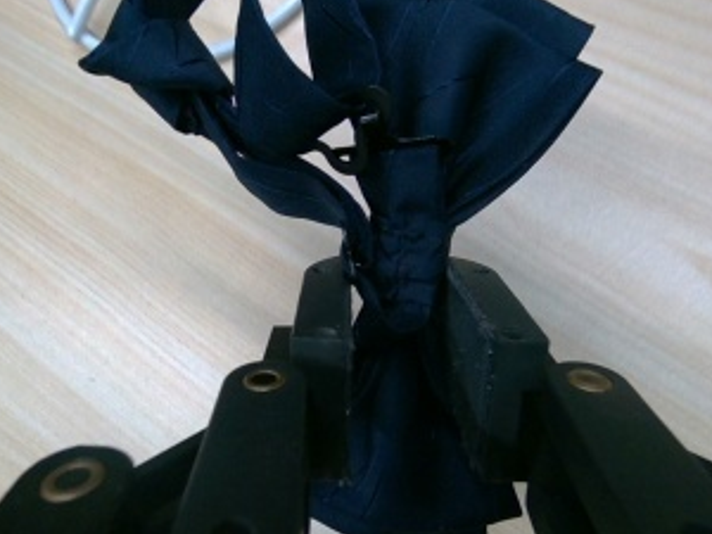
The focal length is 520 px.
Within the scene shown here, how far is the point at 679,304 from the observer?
0.518 feet

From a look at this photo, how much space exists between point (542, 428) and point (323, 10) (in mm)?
75

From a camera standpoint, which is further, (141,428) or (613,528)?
(141,428)

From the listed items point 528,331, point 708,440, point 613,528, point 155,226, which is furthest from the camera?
point 155,226

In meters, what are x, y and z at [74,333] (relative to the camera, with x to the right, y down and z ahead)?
(-0.104, 0.025, 0.189)

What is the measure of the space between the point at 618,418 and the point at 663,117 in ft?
0.47

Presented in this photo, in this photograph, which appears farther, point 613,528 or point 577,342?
point 577,342

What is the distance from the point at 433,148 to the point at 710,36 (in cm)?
14.6

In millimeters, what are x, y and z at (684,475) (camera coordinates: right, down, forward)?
(35, 22, 54)

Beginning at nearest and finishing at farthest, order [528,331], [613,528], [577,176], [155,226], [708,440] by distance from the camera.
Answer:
[613,528]
[528,331]
[708,440]
[577,176]
[155,226]

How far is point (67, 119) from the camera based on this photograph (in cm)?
21.0

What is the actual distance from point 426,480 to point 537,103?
7.0 centimetres

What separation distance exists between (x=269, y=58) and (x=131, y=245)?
13.1 cm

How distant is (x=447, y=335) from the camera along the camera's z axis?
0.312 ft

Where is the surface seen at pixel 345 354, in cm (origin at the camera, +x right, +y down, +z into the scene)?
(-0.2, 1.3, 7.5)

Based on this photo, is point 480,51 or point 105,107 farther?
point 105,107

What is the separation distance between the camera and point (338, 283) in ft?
0.31

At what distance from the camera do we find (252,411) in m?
0.07

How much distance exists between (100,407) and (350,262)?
5.15 inches

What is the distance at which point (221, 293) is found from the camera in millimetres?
183

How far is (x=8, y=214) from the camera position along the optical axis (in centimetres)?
20.5

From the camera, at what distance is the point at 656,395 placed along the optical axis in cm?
15.4

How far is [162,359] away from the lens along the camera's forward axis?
0.596ft
